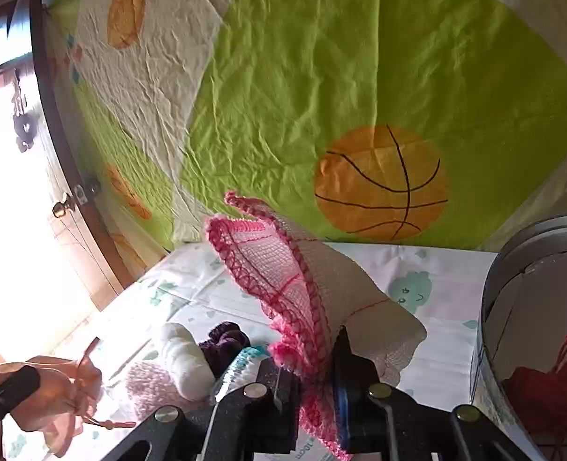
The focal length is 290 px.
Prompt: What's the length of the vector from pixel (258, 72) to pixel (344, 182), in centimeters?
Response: 15.0cm

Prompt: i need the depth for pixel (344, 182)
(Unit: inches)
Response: 11.7in

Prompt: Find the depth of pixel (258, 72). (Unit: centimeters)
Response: 27.1cm

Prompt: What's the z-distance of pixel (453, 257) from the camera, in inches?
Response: 10.8in

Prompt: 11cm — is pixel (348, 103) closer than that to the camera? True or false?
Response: False

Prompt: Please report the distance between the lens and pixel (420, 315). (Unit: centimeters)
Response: 23.1cm

